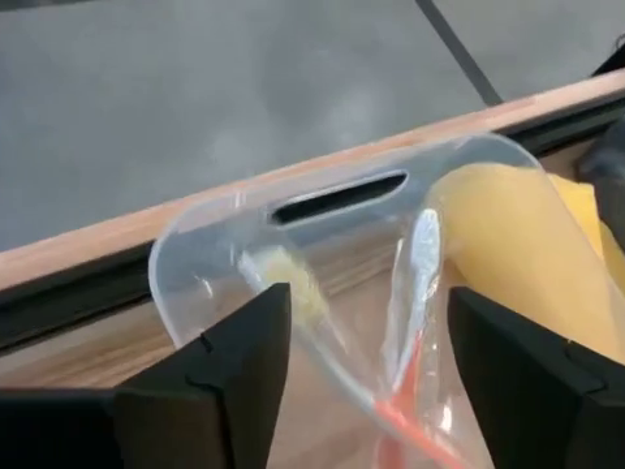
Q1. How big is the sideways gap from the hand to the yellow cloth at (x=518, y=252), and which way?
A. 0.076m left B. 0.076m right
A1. B.

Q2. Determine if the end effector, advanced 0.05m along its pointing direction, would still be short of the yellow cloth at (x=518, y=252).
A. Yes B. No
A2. A.

